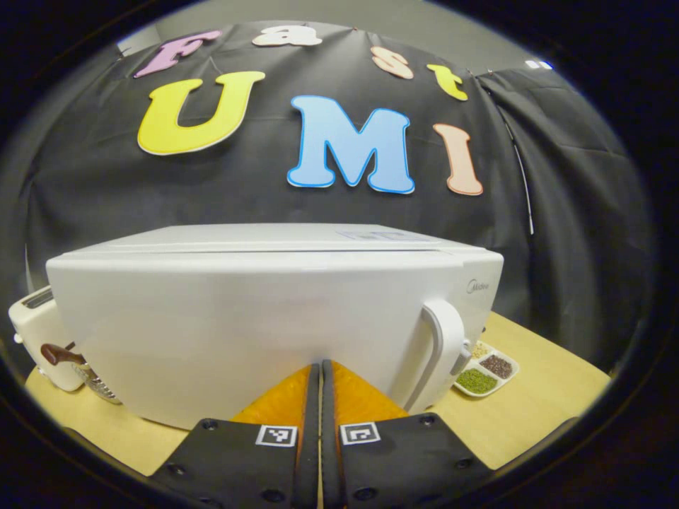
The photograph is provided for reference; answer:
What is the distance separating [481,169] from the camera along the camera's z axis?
0.682 meters

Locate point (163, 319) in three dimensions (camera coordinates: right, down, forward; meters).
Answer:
(-0.110, 0.047, 0.105)

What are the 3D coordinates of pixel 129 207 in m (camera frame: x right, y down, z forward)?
(-0.478, -0.130, 0.342)

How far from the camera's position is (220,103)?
1.267 ft

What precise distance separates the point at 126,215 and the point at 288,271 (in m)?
0.522

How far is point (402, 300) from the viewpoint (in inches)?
5.80

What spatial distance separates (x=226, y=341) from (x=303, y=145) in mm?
508

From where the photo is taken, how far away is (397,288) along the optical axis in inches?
5.69

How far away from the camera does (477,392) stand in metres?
0.259

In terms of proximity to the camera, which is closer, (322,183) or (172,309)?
(172,309)

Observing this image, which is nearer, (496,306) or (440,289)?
(440,289)

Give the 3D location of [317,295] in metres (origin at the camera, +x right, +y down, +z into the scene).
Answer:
(-0.013, 0.027, 0.128)

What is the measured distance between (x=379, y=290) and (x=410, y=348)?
0.071 m

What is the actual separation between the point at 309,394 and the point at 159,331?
0.107m

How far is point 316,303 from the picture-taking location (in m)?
0.129

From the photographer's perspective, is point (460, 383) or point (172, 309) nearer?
point (172, 309)

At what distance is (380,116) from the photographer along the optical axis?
1.769 ft

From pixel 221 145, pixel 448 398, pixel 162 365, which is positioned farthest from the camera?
pixel 221 145

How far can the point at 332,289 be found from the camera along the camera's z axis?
13.1 cm

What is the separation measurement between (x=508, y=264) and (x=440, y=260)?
0.841 m

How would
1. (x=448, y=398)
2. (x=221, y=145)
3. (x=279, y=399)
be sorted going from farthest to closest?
(x=221, y=145), (x=448, y=398), (x=279, y=399)

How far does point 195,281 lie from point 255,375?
3.37 inches

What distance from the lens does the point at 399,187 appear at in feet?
1.894
